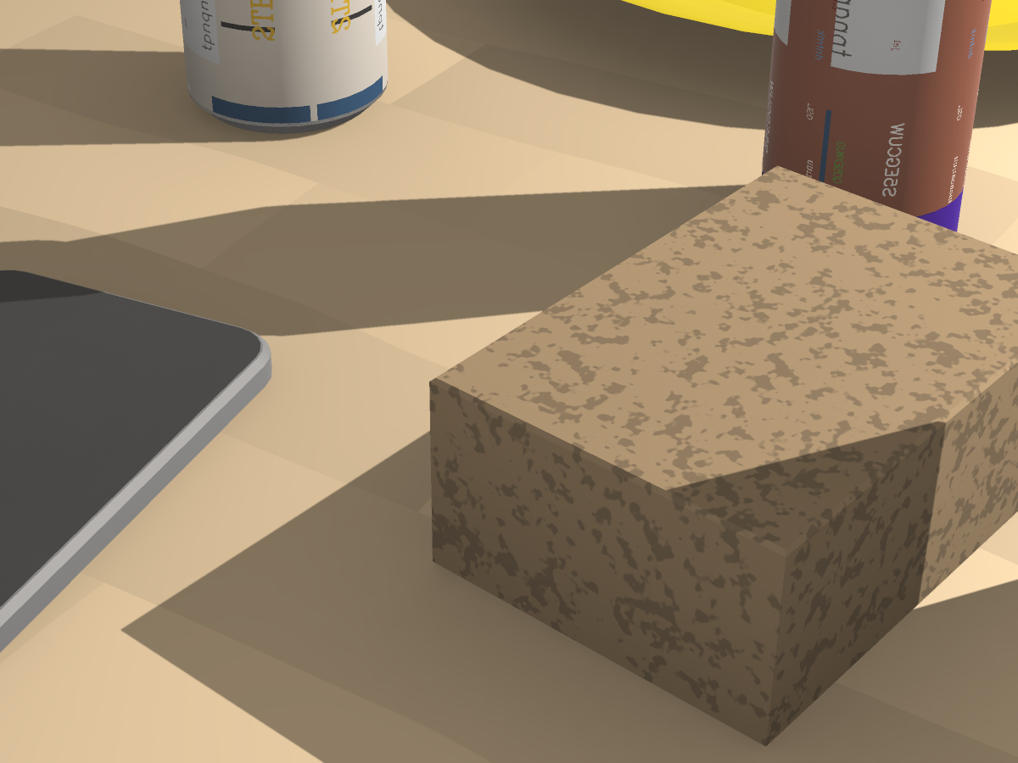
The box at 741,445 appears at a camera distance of thirteen inches.
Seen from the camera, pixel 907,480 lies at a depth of fourteen inches.
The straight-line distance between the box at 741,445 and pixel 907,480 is one inch.
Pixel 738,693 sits thirteen inches from the camera.
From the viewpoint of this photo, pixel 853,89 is seventeen inches away.
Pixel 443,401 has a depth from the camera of fourteen inches.
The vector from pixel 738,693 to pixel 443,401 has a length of three inches.
